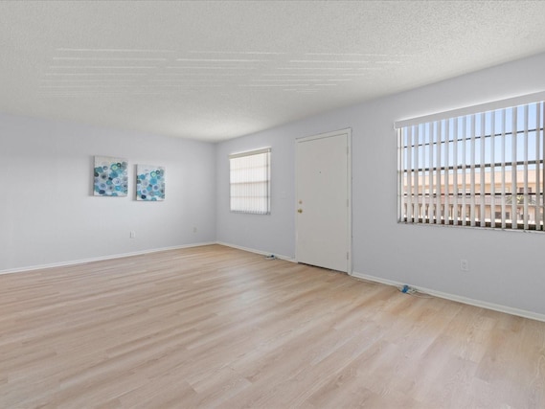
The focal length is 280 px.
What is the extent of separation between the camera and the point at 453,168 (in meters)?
3.32

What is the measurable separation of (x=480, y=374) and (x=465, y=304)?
1.45 meters

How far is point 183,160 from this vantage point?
6273mm

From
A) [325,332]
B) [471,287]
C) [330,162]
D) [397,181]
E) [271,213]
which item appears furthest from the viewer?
[271,213]

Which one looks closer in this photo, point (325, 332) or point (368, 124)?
point (325, 332)

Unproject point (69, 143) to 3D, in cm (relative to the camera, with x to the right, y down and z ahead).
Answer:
(-363, -109, 476)

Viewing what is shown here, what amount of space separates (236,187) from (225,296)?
3474 millimetres

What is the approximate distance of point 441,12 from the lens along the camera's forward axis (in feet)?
7.06

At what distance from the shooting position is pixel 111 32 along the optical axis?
223 centimetres

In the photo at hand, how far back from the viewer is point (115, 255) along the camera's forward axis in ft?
17.3

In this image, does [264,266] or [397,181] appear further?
[264,266]

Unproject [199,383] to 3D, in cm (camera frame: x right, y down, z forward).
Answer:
(-46, 112, 172)

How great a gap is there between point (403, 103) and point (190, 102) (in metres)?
2.90

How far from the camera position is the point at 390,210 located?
3.82 metres

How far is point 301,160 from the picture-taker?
4905 mm

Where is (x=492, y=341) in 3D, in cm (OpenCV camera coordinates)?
(178, 111, 233)

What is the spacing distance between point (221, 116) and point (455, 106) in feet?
10.7

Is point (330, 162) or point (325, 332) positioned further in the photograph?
point (330, 162)

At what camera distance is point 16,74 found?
9.50 ft

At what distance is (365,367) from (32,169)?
554 cm

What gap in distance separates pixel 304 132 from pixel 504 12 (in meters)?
2.96

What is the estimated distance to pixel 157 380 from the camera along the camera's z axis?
172cm

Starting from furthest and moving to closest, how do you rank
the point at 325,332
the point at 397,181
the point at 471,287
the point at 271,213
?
the point at 271,213
the point at 397,181
the point at 471,287
the point at 325,332
